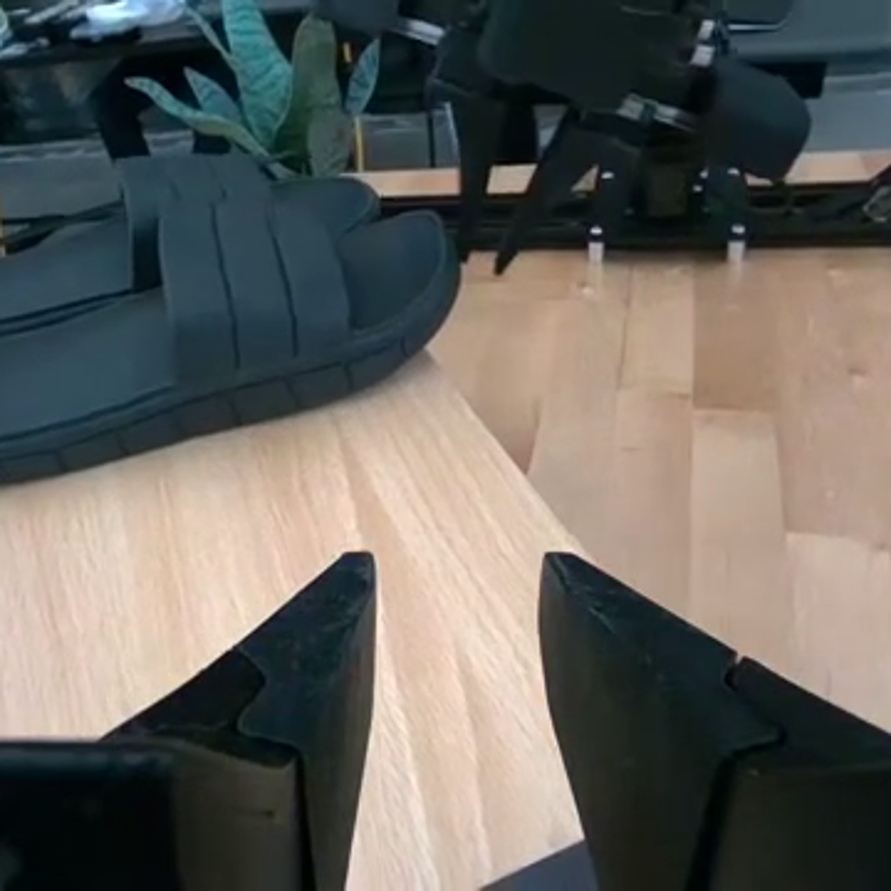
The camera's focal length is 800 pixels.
Could you tell me whether the wide strap @ (251, 271) would fit into a gap 0.04 m wide?
(a) No
(b) Yes
-> (a) No
What's the distance from my viewpoint to the wide strap @ (251, 271)?
(a) 0.480 m
(b) 0.311 m
-> (b) 0.311 m
